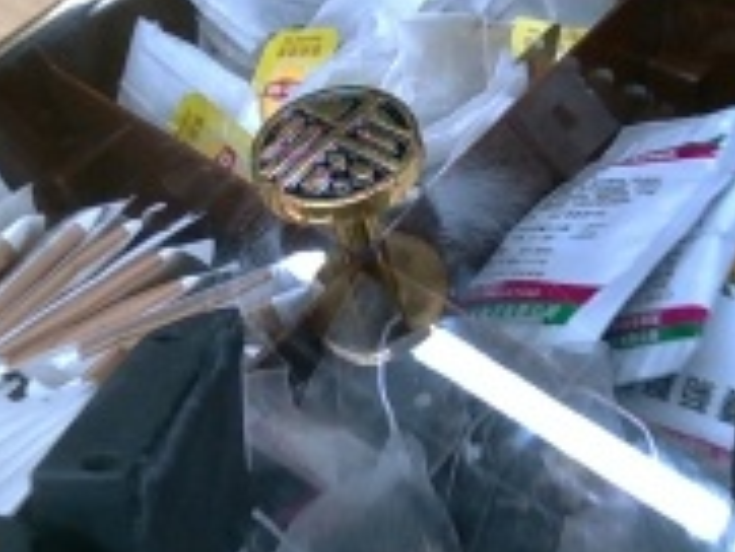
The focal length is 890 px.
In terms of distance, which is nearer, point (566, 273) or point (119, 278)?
point (566, 273)

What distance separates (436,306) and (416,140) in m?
0.035

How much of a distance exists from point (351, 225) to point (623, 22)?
0.113 m

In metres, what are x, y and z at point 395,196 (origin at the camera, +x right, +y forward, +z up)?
(0.005, 0.161, 0.014)

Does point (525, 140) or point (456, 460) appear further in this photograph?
point (525, 140)

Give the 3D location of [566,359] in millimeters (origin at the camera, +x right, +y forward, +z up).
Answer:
(38, 164, -16)

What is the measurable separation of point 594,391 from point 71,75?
0.570 ft

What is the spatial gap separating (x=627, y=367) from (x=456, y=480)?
0.042 m

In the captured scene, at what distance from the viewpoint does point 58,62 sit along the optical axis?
0.823ft

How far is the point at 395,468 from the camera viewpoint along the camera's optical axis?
0.522ft

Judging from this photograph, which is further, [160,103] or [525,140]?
[160,103]

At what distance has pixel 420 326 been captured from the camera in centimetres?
17.4

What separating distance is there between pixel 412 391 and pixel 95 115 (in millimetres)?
134

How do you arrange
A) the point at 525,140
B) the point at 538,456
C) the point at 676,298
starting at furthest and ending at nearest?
the point at 525,140
the point at 676,298
the point at 538,456

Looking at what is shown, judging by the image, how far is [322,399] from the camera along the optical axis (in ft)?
0.562

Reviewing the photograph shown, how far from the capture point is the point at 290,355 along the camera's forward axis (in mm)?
180

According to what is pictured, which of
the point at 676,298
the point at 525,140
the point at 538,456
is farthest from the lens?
the point at 525,140

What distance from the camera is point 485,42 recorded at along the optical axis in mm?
233

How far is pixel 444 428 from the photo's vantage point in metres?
0.161

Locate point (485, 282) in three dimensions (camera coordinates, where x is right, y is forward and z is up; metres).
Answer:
(0.029, 0.216, -0.002)

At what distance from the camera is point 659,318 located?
0.173 meters

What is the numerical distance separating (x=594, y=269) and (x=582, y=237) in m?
0.017

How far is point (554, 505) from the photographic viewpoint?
148mm
